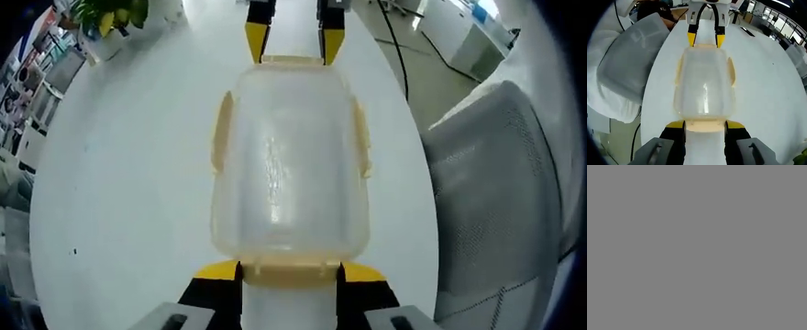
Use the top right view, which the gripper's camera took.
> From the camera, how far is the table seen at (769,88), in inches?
8.4 inches
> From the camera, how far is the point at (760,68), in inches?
10.3 inches
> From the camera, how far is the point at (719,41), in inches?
7.0 inches
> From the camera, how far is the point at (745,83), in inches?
8.8 inches
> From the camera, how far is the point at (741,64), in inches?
10.5 inches
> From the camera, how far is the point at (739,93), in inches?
8.2 inches
